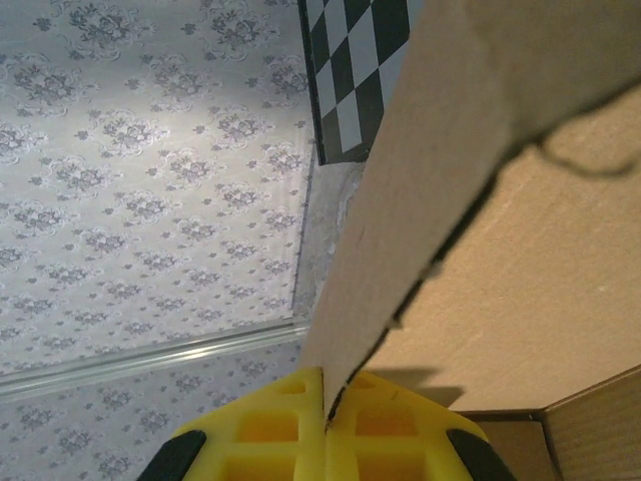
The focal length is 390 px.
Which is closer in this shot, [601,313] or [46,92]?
[601,313]

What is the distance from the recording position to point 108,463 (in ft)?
2.155

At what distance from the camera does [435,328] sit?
0.437 feet

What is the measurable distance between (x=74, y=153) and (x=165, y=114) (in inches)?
4.60

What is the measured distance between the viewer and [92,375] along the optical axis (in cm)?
73.6

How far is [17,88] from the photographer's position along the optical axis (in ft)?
1.281

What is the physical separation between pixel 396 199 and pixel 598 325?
125 millimetres

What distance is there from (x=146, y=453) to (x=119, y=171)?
19.42 inches

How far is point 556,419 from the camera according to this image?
20.2cm

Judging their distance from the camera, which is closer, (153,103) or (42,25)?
(42,25)

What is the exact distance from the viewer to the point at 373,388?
0.258 feet

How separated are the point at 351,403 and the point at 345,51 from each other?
0.281 meters

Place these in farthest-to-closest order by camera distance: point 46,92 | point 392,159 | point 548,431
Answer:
point 46,92
point 548,431
point 392,159

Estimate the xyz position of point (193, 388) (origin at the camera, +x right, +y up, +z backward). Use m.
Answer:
(-0.250, -0.287, -0.759)

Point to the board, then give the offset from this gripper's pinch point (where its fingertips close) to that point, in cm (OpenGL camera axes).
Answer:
(356, 71), offset (2.4, 15.8, -18.9)

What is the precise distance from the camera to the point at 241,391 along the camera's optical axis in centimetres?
76.3

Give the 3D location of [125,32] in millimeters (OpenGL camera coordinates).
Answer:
(-195, 207, -385)

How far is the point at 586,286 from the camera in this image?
0.403 feet
